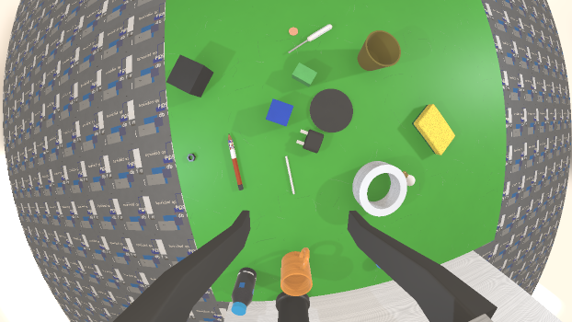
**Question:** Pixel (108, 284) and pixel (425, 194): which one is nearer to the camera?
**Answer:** pixel (425, 194)

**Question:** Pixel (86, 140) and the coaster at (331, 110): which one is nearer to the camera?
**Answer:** coaster at (331, 110)

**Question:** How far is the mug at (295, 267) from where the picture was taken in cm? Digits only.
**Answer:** 42.0

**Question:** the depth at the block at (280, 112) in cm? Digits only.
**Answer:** 39.6

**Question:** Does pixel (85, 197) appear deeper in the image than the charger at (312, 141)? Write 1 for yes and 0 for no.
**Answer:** 1

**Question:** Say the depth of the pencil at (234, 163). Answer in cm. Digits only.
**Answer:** 44.1

